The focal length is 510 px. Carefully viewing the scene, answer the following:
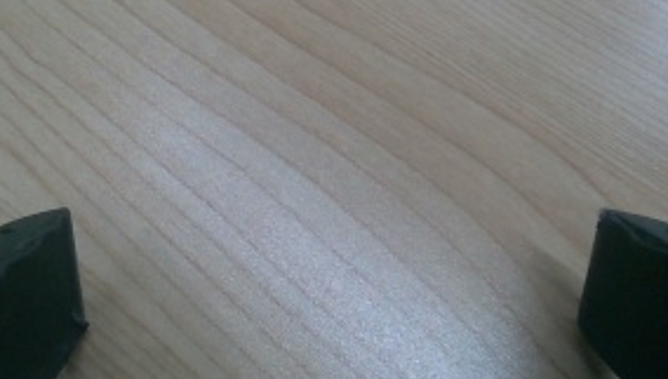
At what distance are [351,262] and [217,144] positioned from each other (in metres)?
0.040

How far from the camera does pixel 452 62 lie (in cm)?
12.9

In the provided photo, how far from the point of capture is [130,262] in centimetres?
9.9

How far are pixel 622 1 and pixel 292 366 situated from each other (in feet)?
0.416

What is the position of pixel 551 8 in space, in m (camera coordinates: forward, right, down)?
(0.140, 0.056, -0.047)

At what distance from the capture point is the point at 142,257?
3.94 inches

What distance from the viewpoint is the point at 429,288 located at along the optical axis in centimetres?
10.3

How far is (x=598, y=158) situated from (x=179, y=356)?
0.324 feet

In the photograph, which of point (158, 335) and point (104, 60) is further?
point (104, 60)

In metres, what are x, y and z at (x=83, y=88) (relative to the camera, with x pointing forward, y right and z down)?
(0.117, -0.060, -0.024)

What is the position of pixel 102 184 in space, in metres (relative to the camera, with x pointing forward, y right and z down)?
(0.106, -0.050, -0.001)

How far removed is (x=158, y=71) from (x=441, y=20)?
0.073 meters

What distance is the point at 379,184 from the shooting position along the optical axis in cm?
11.2

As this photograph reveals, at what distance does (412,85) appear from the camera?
125 mm

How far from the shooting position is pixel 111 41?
0.124m

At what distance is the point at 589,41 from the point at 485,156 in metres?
0.046

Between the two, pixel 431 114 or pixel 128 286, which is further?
pixel 431 114

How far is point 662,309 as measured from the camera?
0.074m

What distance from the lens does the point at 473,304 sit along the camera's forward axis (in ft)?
0.335

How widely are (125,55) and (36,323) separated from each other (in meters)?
0.076

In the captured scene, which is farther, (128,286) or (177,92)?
(177,92)
